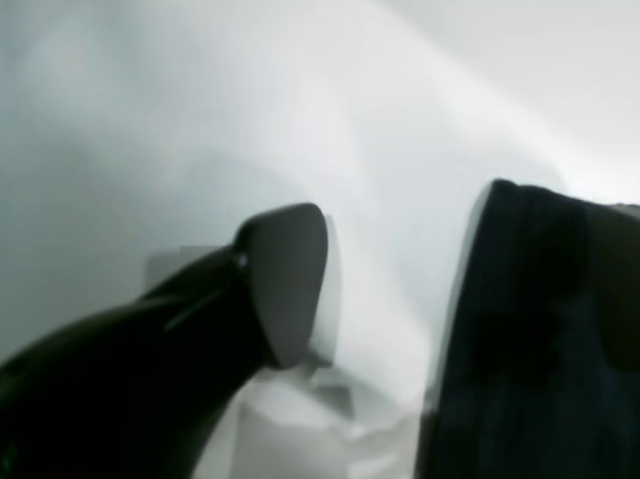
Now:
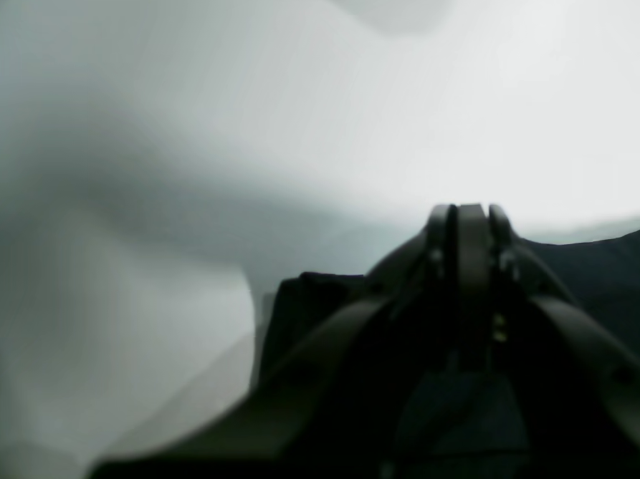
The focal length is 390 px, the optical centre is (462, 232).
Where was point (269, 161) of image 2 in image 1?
[346, 461]
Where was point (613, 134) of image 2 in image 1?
out of view
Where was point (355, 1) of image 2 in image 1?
[528, 95]
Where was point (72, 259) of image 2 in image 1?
out of view
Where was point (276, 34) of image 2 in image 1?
[373, 189]
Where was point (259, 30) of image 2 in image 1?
[341, 183]
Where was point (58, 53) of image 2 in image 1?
[27, 257]
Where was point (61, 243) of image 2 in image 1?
out of view
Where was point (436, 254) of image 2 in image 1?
on the gripper
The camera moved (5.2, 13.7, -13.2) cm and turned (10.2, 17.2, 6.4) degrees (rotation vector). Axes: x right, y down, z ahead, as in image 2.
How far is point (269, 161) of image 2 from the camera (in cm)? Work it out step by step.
Match in image 1: (346, 461)
Lens distortion: small
Corrected for the turn = (346, 461) rotated by (-10.2, -17.2, -6.4) degrees = (211, 639)
Shift in y = 639 - 161 = 478 px
Pixels from centre = 639 - 232 = 407 px
Depth = (focal length * move down - pixels from centre * move ahead) / shift = (390 * 13.7 - 407 * (-13.2)) / 478 = (5343 - (-5372.4)) / 478 = 10715.4 / 478 = 22.4 cm
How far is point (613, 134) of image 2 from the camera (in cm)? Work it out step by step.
Match in image 1: out of view, so can't triangulate
Depth ≈ 31.0 cm
